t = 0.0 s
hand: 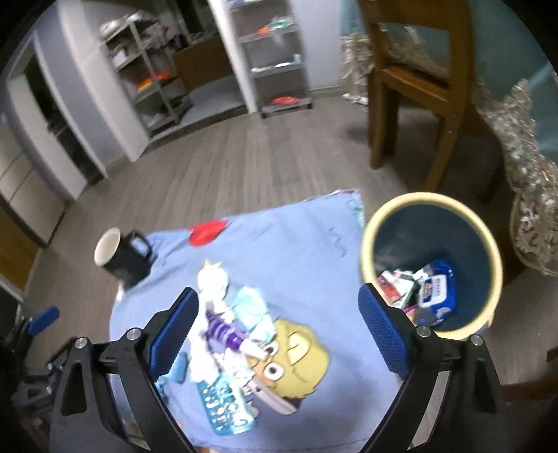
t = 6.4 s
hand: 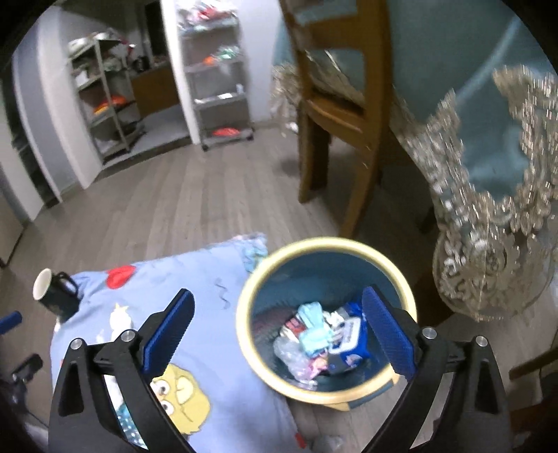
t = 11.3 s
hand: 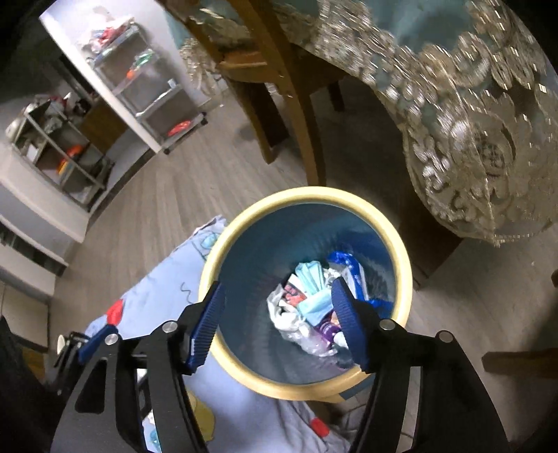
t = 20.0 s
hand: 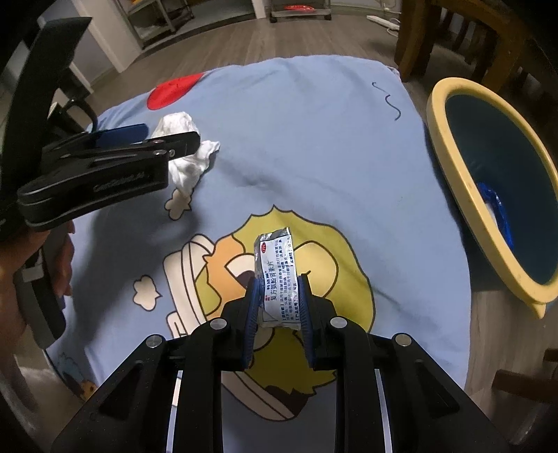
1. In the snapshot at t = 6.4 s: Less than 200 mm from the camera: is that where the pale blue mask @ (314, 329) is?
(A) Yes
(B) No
(B)
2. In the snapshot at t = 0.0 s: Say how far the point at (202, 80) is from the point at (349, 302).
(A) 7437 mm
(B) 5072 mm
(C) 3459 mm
(C)
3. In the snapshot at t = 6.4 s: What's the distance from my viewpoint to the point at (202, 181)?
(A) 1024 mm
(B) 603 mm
(A)
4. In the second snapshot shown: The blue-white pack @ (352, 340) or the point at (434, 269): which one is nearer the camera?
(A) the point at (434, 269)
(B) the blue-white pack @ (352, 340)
(A)
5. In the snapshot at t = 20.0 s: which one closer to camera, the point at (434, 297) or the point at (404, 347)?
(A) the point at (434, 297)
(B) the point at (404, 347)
(B)
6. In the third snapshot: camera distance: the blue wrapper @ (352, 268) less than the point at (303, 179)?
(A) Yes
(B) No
(A)
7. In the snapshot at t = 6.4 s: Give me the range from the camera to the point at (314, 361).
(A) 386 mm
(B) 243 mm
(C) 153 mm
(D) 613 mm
(A)
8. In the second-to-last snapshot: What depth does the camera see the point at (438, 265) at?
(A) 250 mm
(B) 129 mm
(A)
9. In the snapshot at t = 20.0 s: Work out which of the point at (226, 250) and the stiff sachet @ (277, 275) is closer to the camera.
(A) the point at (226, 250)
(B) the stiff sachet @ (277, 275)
(B)
